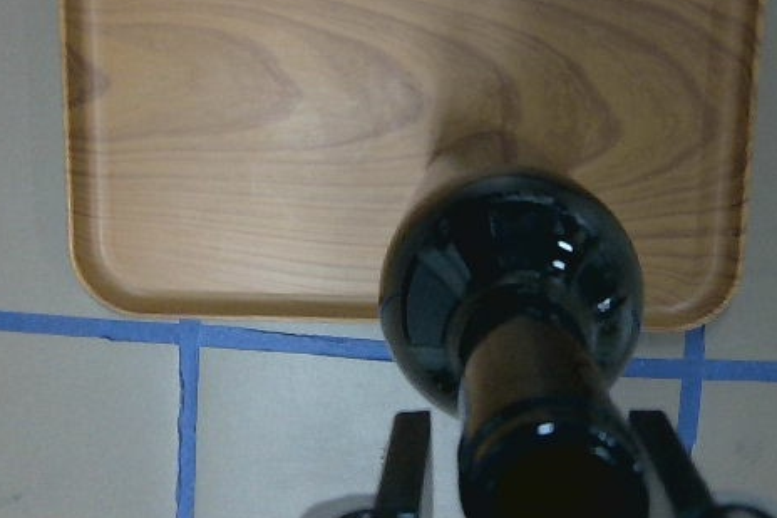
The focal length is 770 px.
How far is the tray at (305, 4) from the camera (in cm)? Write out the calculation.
True span ≈ 31.5 cm
Opposite edges: (65, 62), (753, 82)
Span in pixels = √((753 - 65)² + (82 - 62)²) = 688 px
Distance from the camera = focal length · true span / span in pixels = 770 · 31.5 / 688 = 35.3 cm
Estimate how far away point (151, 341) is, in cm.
37.3
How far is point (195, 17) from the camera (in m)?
0.351
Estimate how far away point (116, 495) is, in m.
0.385
